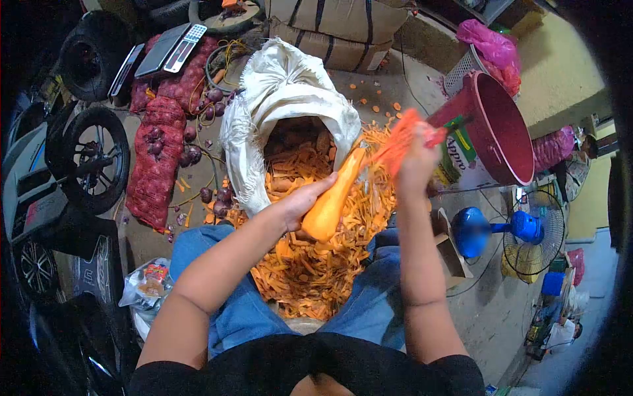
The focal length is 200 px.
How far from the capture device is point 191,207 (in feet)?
2.541

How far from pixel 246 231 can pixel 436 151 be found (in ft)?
0.969

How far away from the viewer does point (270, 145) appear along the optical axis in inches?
29.13

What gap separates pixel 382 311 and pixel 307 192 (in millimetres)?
285

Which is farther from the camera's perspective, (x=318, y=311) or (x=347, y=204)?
(x=318, y=311)

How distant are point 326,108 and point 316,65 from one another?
0.181 m

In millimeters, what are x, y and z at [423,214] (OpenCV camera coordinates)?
(155, 18, 259)

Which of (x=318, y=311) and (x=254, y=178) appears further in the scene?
(x=318, y=311)

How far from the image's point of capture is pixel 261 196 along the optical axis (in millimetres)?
597

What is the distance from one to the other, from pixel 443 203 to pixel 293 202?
97.8cm

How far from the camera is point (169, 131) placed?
0.680 m

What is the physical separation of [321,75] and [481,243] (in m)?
1.257

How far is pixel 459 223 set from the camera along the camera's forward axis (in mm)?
910

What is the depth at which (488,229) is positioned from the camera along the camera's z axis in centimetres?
95.1

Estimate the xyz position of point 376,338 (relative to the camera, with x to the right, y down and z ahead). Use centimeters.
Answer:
(12.5, 27.7, 33.0)

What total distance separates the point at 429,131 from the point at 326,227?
0.211 meters

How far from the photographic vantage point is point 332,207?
29.7cm

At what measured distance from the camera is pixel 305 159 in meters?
0.701

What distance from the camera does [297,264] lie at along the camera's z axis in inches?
23.51

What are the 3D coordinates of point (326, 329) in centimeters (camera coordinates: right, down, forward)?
(2.9, 29.8, 41.0)
